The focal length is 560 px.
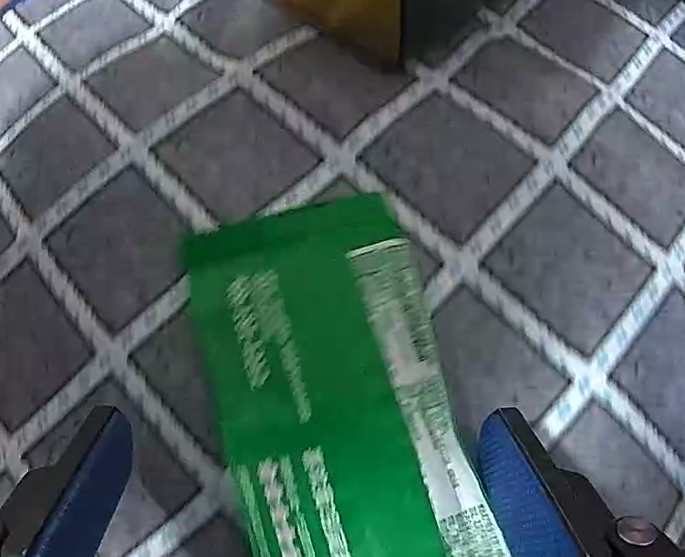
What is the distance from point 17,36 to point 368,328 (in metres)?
0.173

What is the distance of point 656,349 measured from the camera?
124 mm

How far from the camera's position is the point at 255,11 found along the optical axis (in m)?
0.171

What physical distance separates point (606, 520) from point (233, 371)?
83 millimetres

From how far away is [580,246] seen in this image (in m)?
0.135

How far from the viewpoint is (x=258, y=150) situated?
0.149 m

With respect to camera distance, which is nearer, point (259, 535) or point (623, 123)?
point (259, 535)

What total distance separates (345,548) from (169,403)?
53mm

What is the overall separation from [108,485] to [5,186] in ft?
0.342

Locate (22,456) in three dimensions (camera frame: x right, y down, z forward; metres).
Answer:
(-0.080, 0.046, 0.120)

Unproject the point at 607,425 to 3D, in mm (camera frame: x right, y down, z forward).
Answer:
(62, 34, 118)

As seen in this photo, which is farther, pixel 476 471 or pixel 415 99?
pixel 415 99

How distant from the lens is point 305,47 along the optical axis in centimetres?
16.3

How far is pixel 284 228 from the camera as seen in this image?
0.136 m

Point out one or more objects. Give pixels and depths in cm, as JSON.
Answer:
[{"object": "checked cloth", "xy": [476, 159], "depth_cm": 14.6}, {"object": "green packet", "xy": [358, 469], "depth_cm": 11.3}]

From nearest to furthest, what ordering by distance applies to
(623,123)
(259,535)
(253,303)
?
(259,535) < (253,303) < (623,123)

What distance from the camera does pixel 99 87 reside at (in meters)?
0.161

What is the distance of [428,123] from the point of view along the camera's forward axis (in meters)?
0.150
